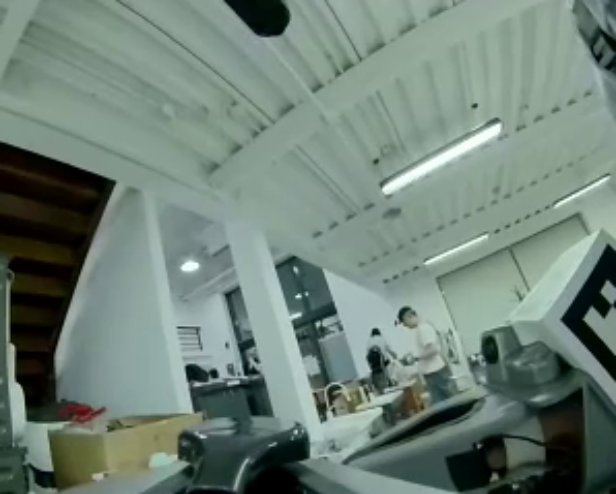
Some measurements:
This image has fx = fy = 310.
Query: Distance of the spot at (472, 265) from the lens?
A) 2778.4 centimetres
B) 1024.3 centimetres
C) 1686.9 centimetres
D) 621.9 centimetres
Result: D) 621.9 centimetres
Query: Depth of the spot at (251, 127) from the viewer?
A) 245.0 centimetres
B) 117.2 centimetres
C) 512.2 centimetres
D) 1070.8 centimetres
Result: A) 245.0 centimetres
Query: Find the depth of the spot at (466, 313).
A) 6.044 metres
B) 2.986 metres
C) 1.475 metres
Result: A) 6.044 metres
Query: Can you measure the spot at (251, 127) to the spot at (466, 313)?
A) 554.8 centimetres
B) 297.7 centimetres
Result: A) 554.8 centimetres
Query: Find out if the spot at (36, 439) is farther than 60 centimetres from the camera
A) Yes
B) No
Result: A) Yes
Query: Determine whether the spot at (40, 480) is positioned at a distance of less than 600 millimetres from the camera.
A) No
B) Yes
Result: A) No
